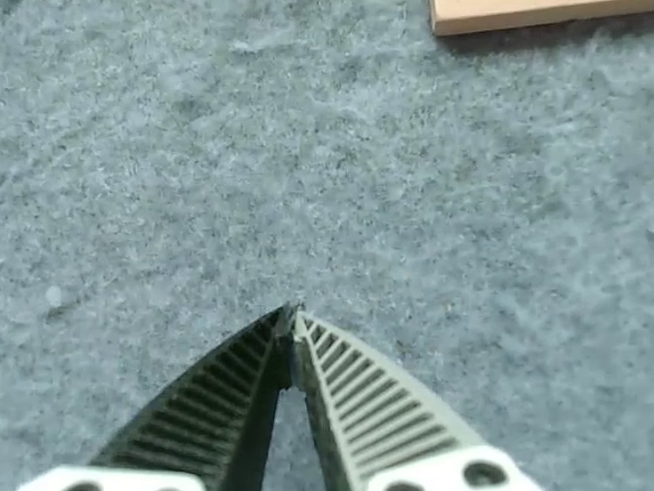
sensor-to-pixel x=185, y=160 distance - 14 cm.
sensor-to-pixel x=344, y=376 distance - 10 cm.
distance camera to pixel x=176, y=305 - 14 cm.
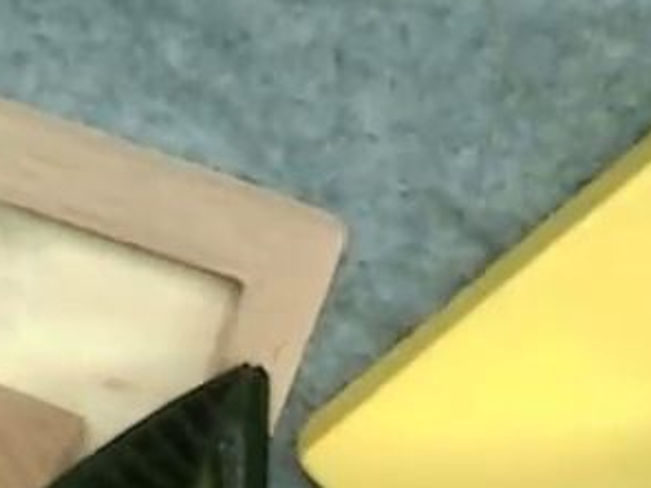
sensor-to-pixel x=404, y=157 distance - 12 cm.
sensor-to-pixel x=76, y=321 distance - 13 cm.
distance camera to pixel x=623, y=394 - 12 cm.
